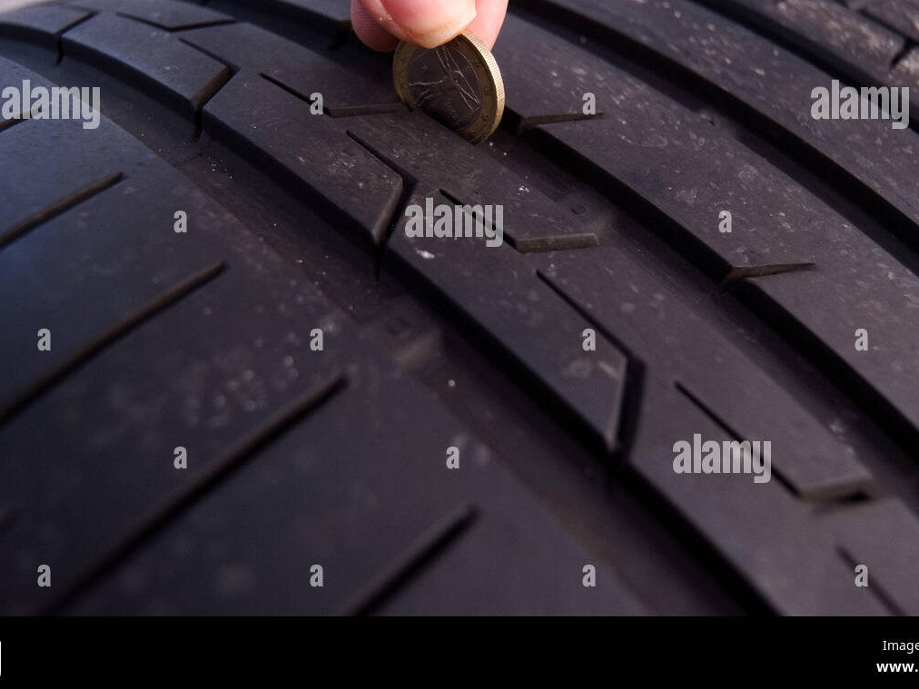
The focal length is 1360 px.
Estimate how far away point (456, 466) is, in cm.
19.6
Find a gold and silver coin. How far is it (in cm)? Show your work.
Location: (452, 84)
Endpoints: (396, 52), (502, 114)
Size in pixels = sqrt((502 - 396)^2 + (114 - 52)^2) = 123 px
True size: about 2.3 cm
Depth = focal length * true size / size in pixels = 1360 * 2.3 / 123 = 25.4 cm
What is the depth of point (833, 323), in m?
0.223
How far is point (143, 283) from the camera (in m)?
0.211
